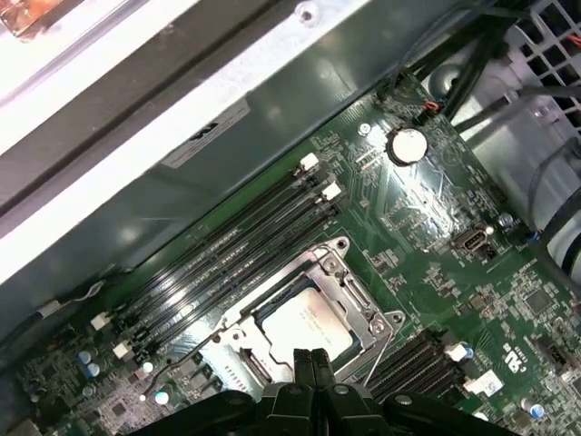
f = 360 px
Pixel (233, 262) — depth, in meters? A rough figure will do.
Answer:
0.21 m.
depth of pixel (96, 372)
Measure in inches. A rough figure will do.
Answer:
8 in.
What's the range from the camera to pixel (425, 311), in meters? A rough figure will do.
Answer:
0.22 m.
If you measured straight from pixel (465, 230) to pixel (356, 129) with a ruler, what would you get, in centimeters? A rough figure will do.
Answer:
9 cm.
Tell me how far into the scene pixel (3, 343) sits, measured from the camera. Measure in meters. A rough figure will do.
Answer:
0.16 m.
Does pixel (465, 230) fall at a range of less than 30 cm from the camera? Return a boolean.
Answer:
True
